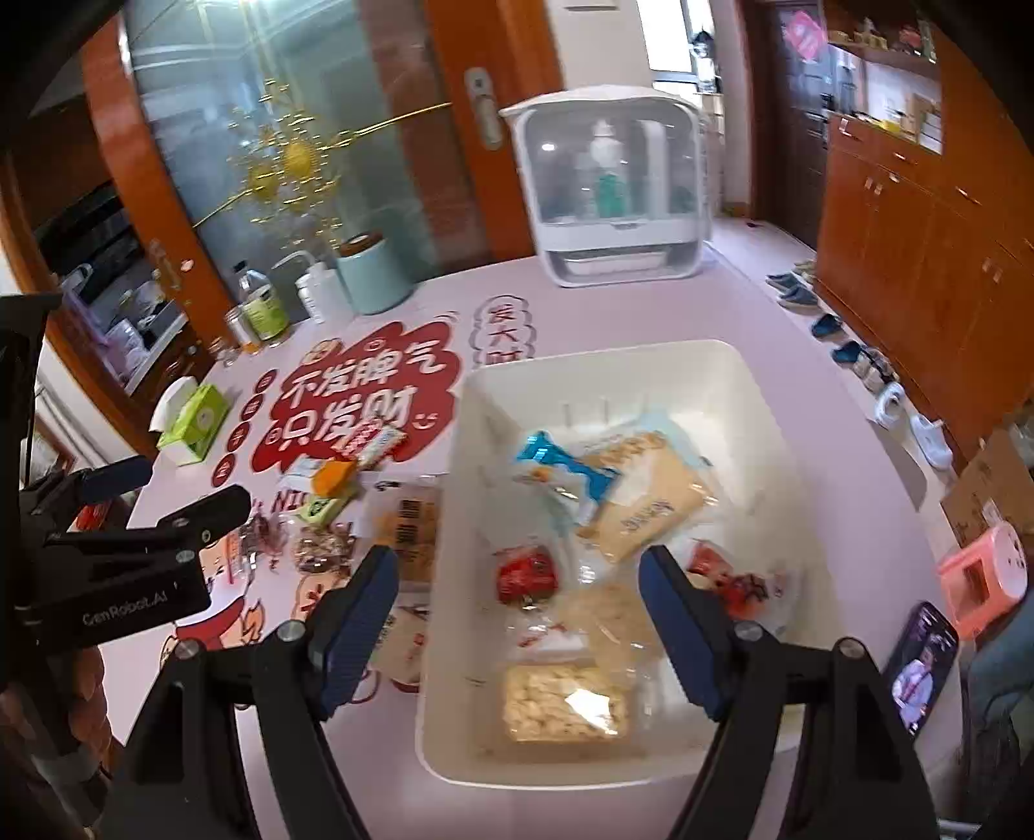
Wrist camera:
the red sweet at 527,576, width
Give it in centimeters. Probably around 4.6 cm.
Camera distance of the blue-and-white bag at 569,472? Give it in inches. That's 11.4 in.
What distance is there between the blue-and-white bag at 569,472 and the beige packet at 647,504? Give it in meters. About 0.066 m apart.
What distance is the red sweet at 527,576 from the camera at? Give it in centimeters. Close to 27.0 cm.
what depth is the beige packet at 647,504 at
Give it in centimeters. I'd say 28.9 cm.
